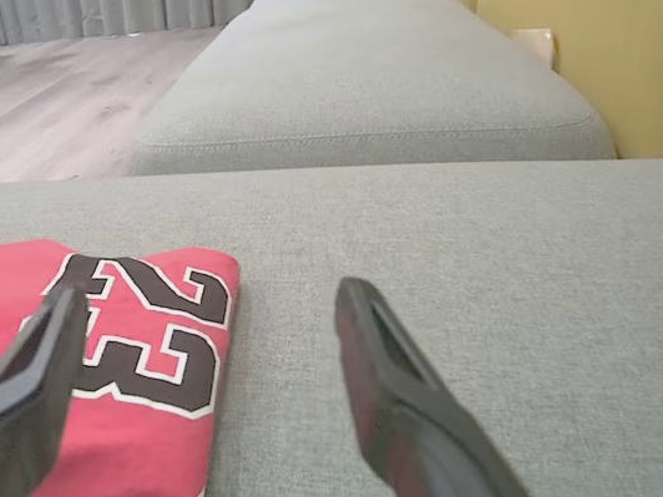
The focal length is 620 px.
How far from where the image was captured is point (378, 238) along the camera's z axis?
356 mm

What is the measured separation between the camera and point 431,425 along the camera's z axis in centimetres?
8.0

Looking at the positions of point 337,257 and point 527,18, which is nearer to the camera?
point 337,257

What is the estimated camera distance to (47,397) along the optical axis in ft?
0.25

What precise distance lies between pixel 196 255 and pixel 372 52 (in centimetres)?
67.1

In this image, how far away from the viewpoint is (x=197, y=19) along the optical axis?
148.98 inches

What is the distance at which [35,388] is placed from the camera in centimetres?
7.5

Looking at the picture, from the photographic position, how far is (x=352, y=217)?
1.256ft

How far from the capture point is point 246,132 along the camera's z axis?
2.298 ft

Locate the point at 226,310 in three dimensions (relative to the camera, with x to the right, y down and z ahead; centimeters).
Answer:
(-4.6, 2.7, 26.4)

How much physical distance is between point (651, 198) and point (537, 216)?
79mm

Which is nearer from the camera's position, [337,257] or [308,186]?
[337,257]

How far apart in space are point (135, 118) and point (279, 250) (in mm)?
1837

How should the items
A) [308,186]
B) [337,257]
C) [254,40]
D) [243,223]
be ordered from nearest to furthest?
[337,257] < [243,223] < [308,186] < [254,40]

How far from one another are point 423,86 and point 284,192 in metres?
0.38

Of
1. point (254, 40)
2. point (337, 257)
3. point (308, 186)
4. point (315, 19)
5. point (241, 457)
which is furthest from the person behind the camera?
point (315, 19)

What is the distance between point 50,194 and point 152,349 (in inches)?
11.42

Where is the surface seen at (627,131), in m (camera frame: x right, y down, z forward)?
(0.316, -0.128, 0.741)

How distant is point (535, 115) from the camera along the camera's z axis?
0.71 m

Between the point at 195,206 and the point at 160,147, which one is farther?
the point at 160,147

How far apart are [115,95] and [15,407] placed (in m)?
2.47

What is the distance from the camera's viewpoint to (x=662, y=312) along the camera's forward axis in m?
0.30

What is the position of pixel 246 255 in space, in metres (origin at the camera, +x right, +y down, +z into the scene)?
(-0.048, 0.004, 0.342)
